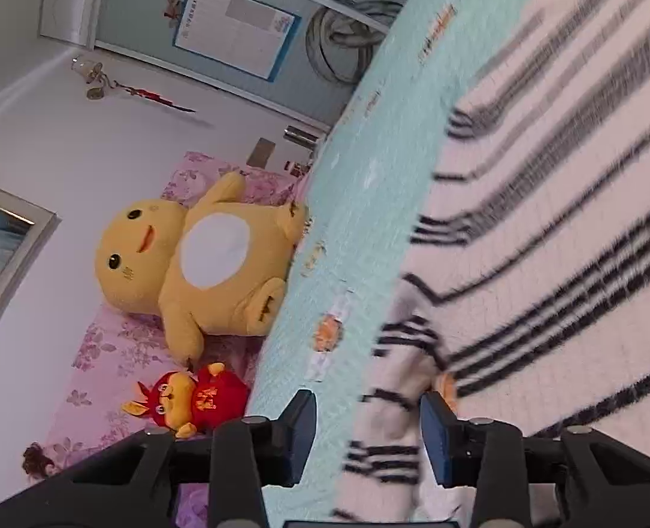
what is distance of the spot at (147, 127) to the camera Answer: 1959 mm
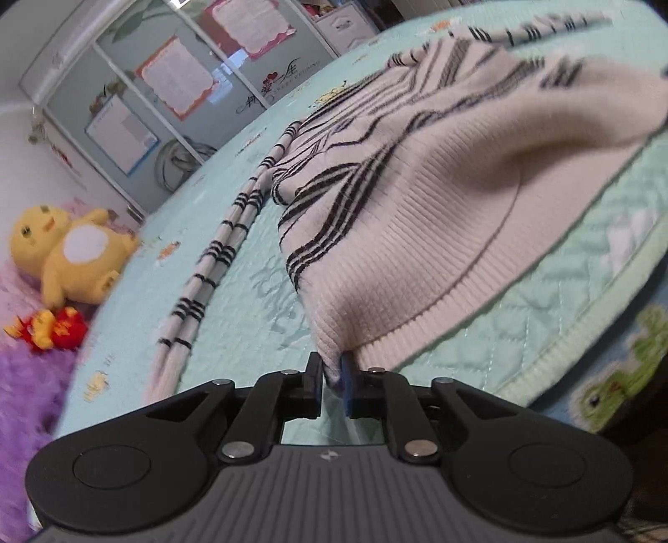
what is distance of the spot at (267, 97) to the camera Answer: 2044 mm
